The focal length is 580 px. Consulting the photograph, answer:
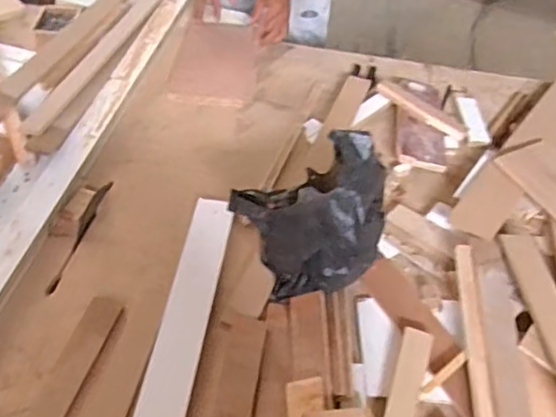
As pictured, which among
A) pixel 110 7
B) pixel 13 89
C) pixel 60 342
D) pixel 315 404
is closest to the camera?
pixel 315 404

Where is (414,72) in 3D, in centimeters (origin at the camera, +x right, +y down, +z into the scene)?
(28.9, -28.9, 125.6)

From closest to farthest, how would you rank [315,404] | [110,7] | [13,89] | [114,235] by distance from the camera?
[315,404] → [114,235] → [13,89] → [110,7]

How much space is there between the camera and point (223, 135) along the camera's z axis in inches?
43.94

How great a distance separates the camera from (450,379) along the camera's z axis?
0.781 meters

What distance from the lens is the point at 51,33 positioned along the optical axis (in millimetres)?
1302

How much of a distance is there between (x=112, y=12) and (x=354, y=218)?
89.2cm

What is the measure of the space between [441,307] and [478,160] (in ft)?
1.044

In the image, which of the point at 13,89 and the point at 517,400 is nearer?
the point at 517,400

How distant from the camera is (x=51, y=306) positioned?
84.7cm

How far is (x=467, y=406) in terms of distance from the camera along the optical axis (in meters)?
0.762

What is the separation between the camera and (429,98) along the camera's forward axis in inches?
45.59

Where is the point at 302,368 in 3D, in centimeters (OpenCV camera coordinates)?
(3.3, 21.4, 78.2)

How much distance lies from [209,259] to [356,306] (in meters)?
0.235

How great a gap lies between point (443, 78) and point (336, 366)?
0.728m

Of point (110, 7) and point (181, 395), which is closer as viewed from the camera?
point (181, 395)

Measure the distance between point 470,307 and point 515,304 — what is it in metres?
0.077

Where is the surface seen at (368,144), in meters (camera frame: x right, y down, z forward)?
(0.124, -0.088, 0.802)

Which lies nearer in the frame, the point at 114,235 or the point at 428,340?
the point at 428,340

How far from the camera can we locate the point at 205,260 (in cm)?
90.0

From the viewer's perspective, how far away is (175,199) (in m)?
1.007

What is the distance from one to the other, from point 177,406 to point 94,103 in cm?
62.9

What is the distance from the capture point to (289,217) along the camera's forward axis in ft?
2.533
